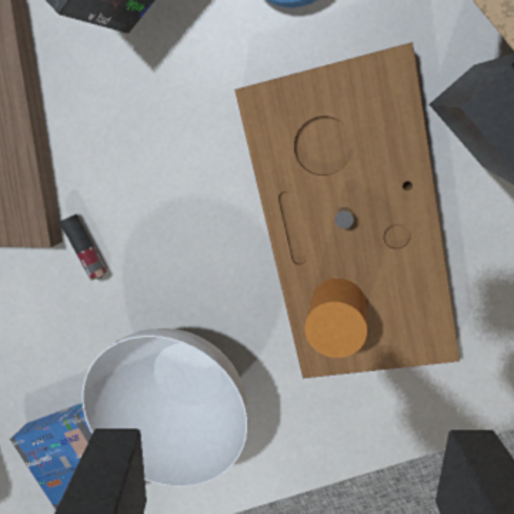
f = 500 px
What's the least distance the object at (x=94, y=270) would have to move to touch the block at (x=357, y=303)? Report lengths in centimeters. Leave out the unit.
13
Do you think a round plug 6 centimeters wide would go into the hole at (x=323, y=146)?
No.
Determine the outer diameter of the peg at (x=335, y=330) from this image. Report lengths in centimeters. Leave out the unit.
4
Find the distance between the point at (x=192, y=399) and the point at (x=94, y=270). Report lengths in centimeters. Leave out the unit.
13
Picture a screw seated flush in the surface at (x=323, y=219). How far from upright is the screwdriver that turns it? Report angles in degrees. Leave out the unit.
0
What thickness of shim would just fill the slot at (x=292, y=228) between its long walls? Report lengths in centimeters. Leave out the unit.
1
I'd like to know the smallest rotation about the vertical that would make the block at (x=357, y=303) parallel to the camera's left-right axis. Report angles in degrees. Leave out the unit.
76
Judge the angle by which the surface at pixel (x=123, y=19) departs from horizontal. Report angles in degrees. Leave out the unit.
90
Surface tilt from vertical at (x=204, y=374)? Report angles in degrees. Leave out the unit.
90
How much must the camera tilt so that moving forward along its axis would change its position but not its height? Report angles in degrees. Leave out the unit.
69
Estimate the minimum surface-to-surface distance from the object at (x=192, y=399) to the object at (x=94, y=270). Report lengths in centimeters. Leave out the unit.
5
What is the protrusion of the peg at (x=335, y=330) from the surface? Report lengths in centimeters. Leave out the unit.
4
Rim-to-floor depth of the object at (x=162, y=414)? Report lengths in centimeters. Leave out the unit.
5
